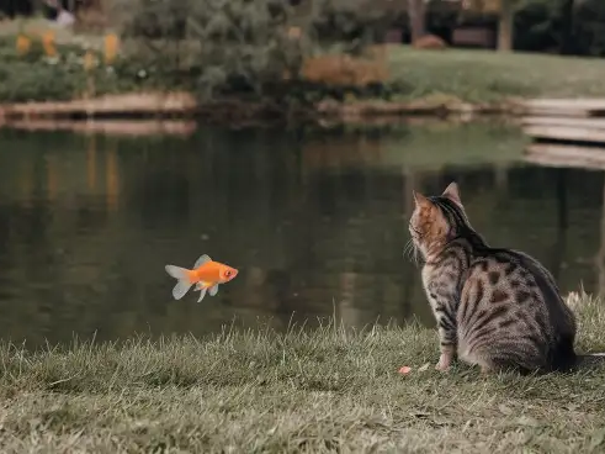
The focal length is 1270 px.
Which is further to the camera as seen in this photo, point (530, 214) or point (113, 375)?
point (530, 214)

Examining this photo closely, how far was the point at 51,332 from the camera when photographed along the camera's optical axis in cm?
790

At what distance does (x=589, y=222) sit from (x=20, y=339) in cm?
676

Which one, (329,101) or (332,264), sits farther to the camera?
(329,101)

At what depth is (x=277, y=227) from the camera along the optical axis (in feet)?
39.9

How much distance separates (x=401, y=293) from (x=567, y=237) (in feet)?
10.0

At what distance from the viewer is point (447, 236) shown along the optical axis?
4300 mm

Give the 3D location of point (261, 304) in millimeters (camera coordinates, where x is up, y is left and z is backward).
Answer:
(-534, 282, -8820)

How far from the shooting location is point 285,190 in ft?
48.0

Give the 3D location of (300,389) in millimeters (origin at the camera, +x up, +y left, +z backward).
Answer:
(-510, 8, -4001)

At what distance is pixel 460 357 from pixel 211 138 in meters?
17.2

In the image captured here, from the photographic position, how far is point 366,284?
9.43m

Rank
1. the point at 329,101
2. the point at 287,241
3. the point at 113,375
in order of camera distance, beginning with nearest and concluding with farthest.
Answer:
the point at 113,375, the point at 287,241, the point at 329,101

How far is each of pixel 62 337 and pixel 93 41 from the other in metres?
20.2

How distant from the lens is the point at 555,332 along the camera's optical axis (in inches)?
161

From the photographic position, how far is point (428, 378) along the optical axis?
4141 mm

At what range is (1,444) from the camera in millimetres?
3248

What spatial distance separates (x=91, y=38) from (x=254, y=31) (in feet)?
13.2

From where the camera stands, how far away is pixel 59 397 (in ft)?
12.2

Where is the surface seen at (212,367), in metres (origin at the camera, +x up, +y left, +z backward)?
(-0.46, 0.30, -4.21)

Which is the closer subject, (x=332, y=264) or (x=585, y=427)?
(x=585, y=427)

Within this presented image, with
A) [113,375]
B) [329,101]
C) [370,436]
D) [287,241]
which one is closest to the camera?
[370,436]

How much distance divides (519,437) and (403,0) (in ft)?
87.4
